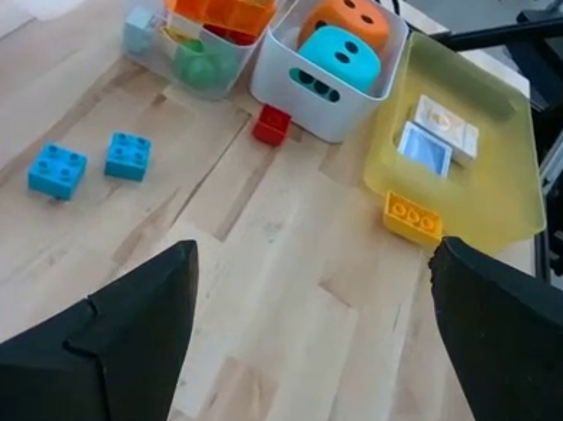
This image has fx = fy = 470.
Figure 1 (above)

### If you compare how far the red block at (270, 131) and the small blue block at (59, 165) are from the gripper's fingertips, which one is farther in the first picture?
red block

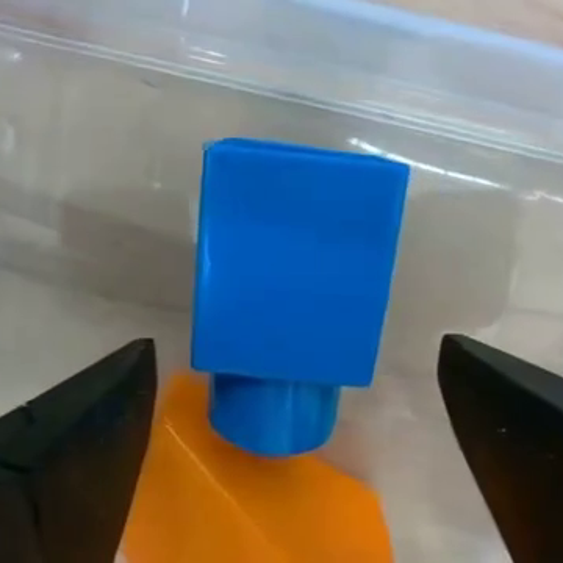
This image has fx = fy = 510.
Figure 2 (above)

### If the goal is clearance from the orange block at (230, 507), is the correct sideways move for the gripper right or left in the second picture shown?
right

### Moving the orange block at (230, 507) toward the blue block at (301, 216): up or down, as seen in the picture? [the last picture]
up

